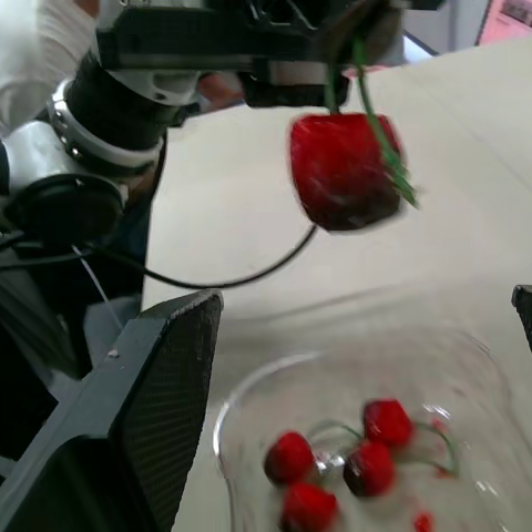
Set the gripper width for the red cherry at (289, 460): how wide is it?
A. 84 mm
B. 142 mm
C. 50 mm
D. 29 mm
D

Report the depth value at the red cherry at (289, 460).
A. 89 mm
B. 53 mm
C. 148 mm
D. 248 mm
D

